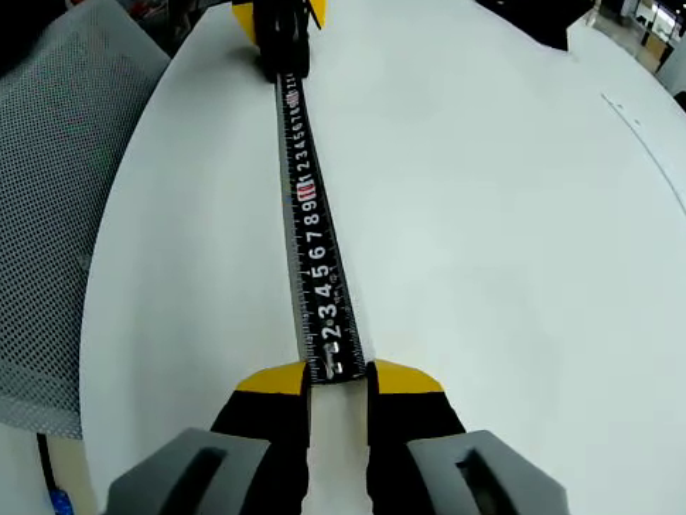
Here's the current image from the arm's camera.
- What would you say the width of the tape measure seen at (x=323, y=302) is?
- 2.6 centimeters
